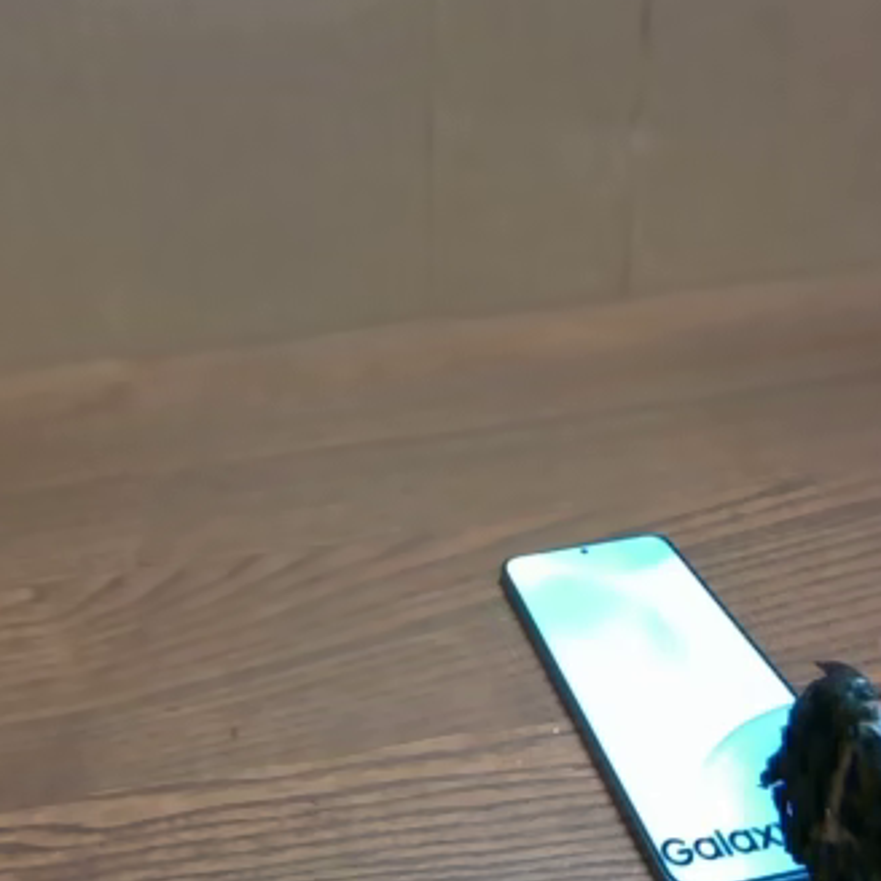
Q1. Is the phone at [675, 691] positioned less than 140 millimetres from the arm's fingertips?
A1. Nope.

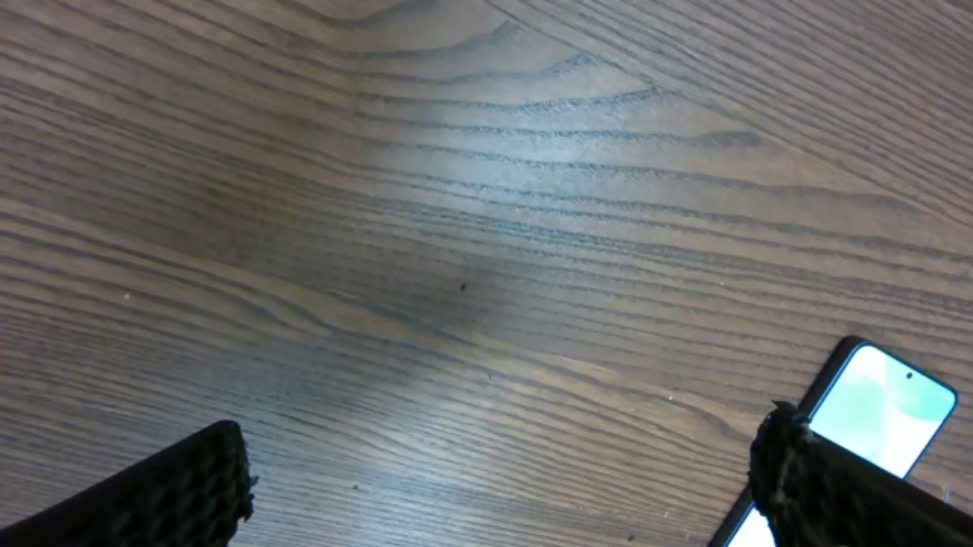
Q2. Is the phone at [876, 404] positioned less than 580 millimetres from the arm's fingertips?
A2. Yep.

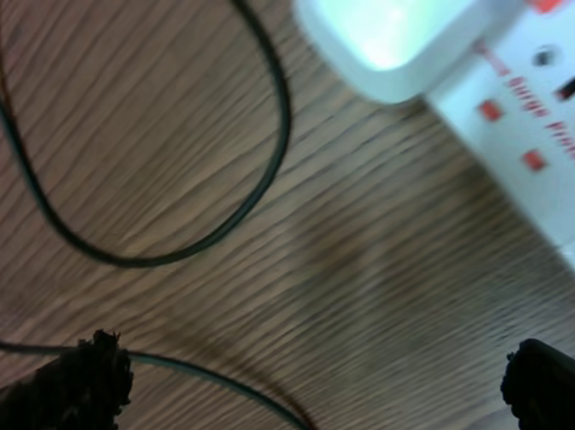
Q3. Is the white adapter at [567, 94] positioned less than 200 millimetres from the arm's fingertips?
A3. Yep.

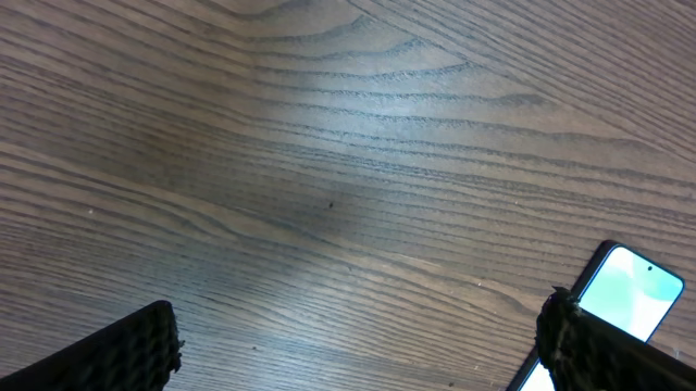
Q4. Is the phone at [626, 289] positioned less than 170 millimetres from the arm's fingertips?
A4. Nope.

